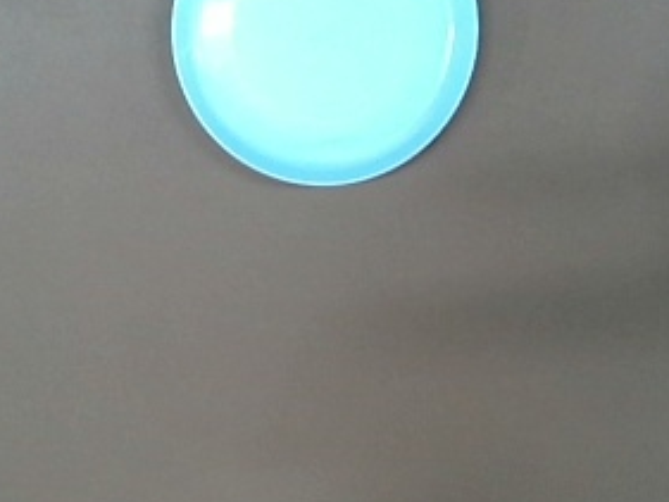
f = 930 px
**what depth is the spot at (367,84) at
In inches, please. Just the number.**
22.8

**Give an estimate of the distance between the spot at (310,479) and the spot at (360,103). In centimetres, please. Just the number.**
25.6

